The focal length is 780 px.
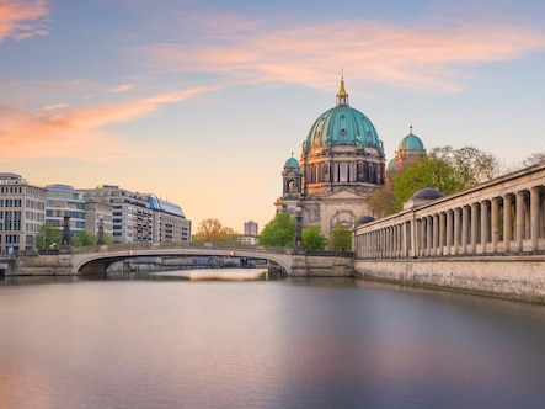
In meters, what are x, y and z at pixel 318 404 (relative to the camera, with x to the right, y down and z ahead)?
(0.93, 4.09, 15.97)

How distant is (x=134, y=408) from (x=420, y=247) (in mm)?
61419

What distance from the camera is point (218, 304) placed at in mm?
46785

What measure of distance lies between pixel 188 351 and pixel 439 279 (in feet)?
132

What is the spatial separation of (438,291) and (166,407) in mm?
42728

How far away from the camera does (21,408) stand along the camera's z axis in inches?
624

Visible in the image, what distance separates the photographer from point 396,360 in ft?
70.9

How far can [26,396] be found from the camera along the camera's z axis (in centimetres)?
1713

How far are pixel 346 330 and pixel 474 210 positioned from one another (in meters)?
29.6

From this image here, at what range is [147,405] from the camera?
16.1m

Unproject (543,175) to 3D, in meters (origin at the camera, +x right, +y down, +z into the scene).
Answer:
(14.66, -1.57, 42.05)

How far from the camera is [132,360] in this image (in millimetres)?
22216

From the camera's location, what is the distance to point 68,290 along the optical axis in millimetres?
64157

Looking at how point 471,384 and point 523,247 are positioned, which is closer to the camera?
point 471,384

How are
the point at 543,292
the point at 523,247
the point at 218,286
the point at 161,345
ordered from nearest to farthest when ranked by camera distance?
1. the point at 161,345
2. the point at 543,292
3. the point at 523,247
4. the point at 218,286

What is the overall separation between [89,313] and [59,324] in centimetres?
615

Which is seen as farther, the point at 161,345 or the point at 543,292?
the point at 543,292

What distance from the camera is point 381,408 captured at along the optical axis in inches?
615

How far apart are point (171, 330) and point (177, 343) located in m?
4.26

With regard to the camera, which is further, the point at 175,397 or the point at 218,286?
the point at 218,286

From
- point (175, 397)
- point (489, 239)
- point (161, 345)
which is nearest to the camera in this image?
point (175, 397)

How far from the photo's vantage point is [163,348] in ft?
82.4

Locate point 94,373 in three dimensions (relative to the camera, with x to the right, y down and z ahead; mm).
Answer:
(-4510, 4278, 19835)
